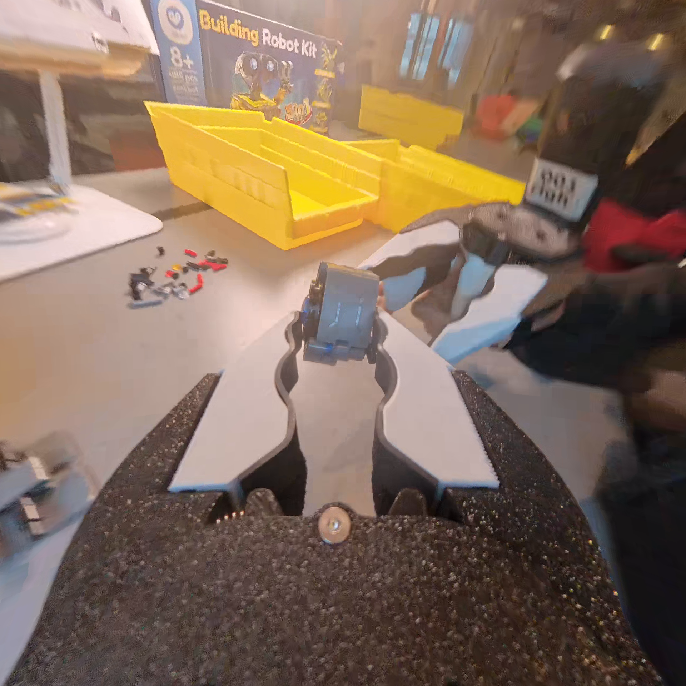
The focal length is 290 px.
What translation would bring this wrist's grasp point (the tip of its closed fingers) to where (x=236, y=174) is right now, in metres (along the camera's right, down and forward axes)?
(-0.135, -0.199, 0.212)

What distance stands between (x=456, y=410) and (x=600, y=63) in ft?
0.605

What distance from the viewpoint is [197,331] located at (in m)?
0.257

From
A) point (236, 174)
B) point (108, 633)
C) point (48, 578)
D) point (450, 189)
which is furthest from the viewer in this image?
point (450, 189)

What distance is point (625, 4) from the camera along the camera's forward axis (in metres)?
3.400

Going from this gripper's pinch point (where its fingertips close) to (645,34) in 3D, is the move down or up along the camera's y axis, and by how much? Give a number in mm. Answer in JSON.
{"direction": "up", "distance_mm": 4005}

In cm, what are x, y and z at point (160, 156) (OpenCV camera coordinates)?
(-113.4, -115.8, 178.9)

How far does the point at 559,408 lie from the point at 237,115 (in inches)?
25.47

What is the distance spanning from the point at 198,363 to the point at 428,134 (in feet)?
3.116

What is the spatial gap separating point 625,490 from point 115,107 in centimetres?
254.8

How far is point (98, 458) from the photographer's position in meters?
0.169

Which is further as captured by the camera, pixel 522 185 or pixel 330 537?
pixel 522 185

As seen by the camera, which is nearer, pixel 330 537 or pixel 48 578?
pixel 330 537

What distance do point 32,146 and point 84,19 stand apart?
6.027 feet

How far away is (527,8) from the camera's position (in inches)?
133.41

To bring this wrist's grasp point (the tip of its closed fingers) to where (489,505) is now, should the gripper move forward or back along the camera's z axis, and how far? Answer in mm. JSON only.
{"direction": "back", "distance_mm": 93}

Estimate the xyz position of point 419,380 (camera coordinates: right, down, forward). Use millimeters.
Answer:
(24, 12, 92)

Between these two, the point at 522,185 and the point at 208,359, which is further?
the point at 522,185

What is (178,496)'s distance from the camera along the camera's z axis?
0.060 m

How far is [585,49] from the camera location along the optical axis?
141 millimetres

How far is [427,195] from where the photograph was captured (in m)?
0.444

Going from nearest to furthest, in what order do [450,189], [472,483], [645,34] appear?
[472,483] → [450,189] → [645,34]

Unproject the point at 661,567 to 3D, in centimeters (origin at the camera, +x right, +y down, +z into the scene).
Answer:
(17.3, 12.2, 15.6)

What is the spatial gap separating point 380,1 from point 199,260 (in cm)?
66.1

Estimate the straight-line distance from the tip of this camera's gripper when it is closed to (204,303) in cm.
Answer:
19.3

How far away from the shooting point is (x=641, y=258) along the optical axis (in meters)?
0.731

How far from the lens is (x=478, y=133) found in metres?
2.726
